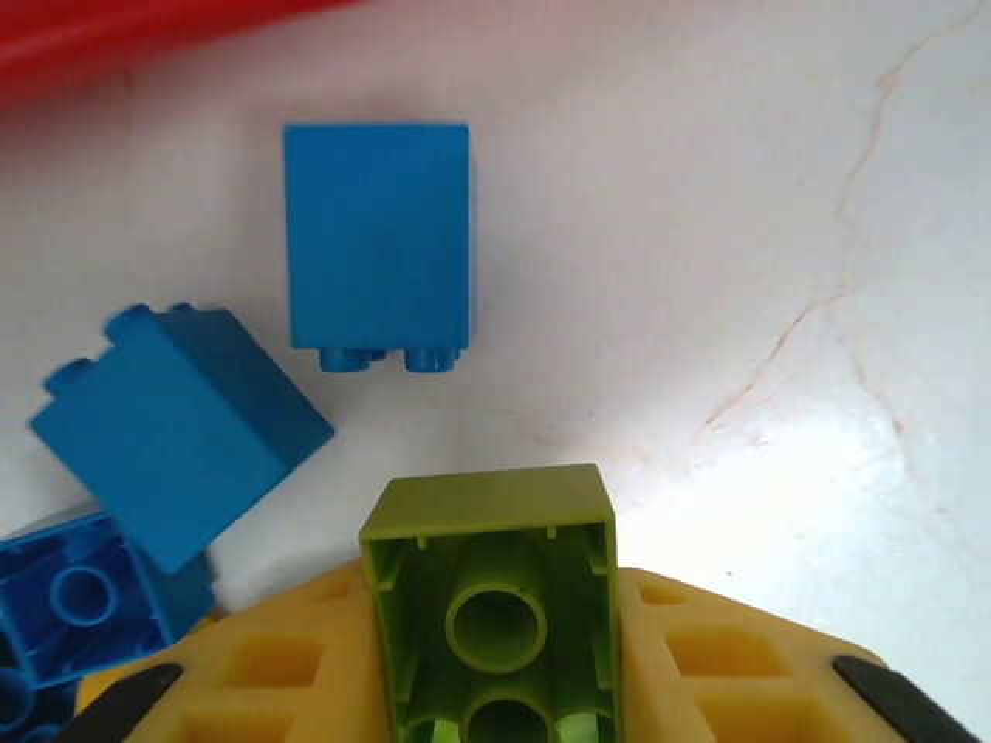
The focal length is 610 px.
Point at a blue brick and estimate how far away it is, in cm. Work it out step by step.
Location: (380, 194)
Opposite edges: (378, 123), (381, 356)
Span in the image = sqrt((381 - 378)^2 + (356 - 123)^2) = 233 px
Real span ≈ 3.9 cm
Distance from the camera = focal length * real span / span in the image = 610 * 3.9 / 233 = 10.2 cm
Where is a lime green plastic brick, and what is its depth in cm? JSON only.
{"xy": [490, 565], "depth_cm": 7.5}
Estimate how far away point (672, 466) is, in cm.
14.1
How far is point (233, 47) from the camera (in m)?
0.130
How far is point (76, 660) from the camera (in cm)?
12.5
